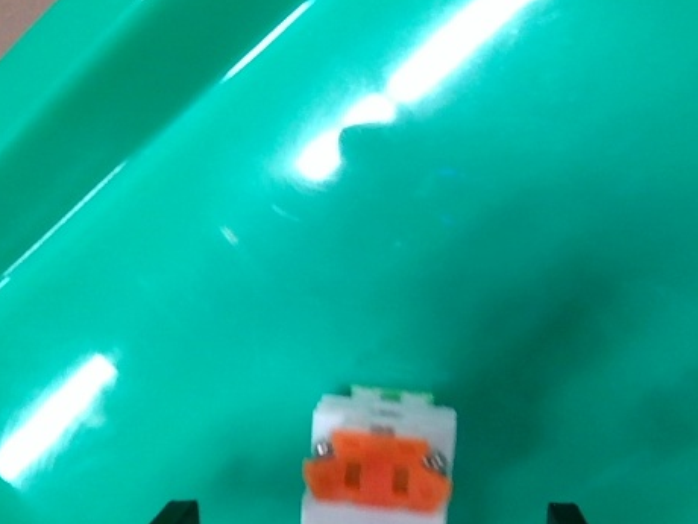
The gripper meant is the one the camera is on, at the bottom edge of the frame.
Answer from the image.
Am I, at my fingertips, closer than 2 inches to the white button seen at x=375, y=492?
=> Yep.
